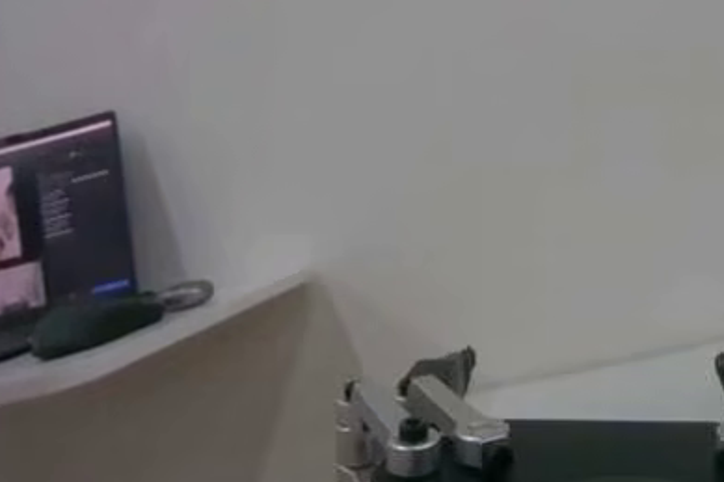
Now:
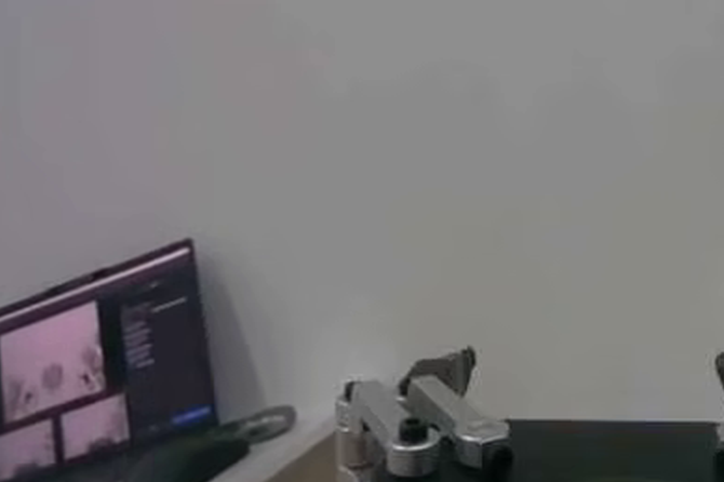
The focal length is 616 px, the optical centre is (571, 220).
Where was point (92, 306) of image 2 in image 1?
[6, 171]
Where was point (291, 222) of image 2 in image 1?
[221, 104]
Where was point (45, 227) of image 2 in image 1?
out of view
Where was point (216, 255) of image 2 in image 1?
[140, 132]
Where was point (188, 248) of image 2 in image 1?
[111, 121]
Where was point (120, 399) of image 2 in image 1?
[35, 266]
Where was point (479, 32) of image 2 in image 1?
out of view
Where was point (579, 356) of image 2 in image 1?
[498, 260]
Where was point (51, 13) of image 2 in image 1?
out of view
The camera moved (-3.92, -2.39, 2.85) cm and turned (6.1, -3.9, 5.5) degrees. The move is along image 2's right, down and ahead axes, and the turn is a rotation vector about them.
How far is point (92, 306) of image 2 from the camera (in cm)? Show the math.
Same point in image 1: (6, 171)
Lens distortion: too large to triangulate
Depth by eye ≈ 81.7 cm
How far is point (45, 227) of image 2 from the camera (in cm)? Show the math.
Same point in image 1: out of view, so can't triangulate
Depth by eye ≈ 85.7 cm
